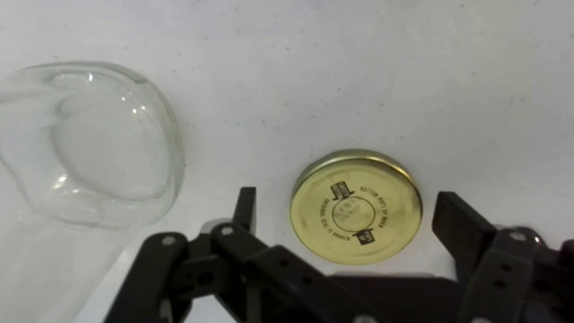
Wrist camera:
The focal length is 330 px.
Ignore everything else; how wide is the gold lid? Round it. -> About 6 centimetres
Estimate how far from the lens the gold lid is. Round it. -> About 16 centimetres
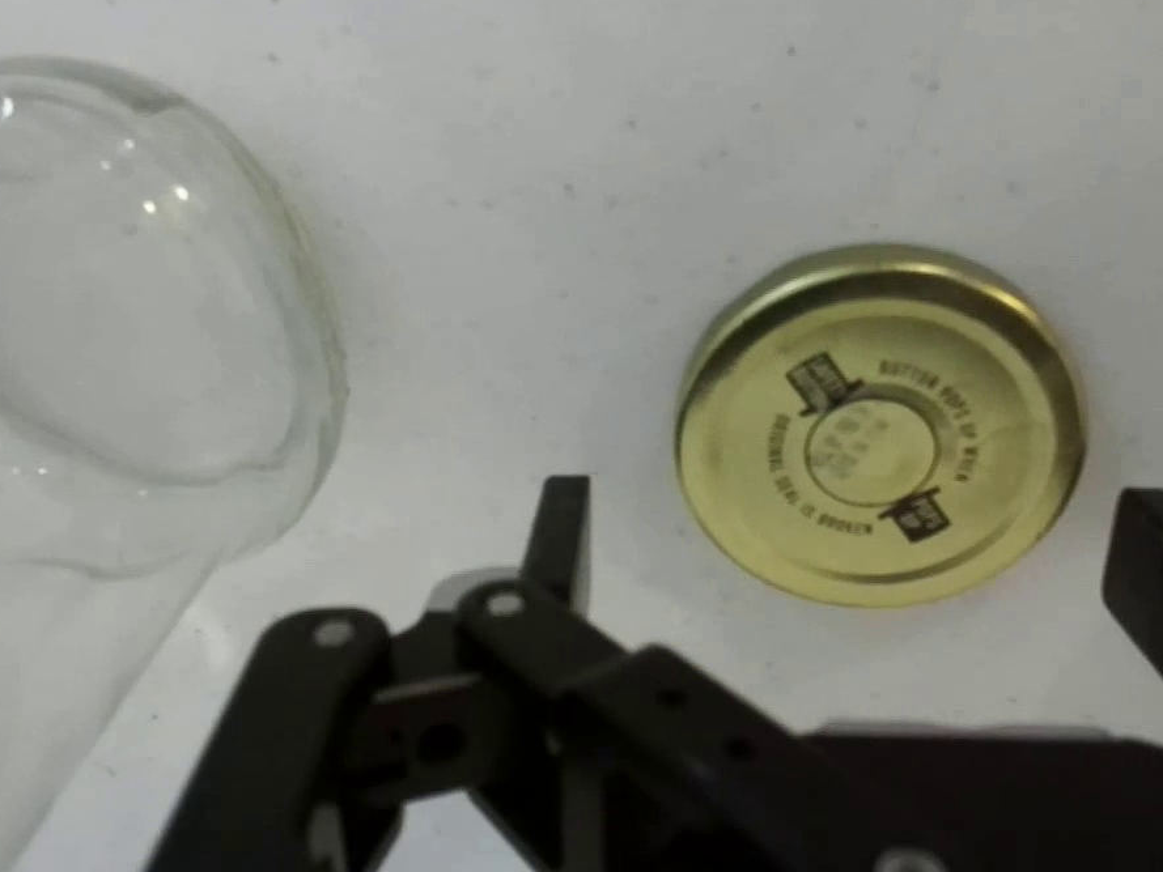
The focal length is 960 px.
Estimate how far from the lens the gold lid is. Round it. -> About 15 centimetres
